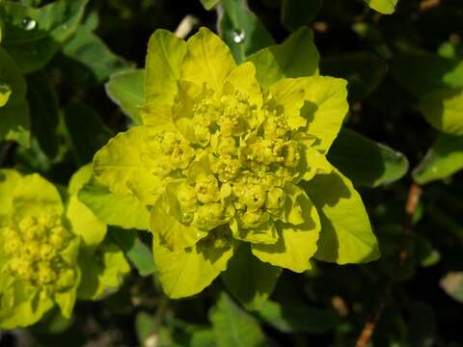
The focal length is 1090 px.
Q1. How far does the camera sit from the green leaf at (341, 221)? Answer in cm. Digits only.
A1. 24.6

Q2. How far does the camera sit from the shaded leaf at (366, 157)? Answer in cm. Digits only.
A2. 26.5

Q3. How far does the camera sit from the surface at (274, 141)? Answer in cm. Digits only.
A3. 23.2

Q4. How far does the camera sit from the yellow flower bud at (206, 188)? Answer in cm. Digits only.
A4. 23.1

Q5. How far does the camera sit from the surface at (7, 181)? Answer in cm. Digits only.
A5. 28.0

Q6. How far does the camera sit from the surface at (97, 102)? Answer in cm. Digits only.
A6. 35.5

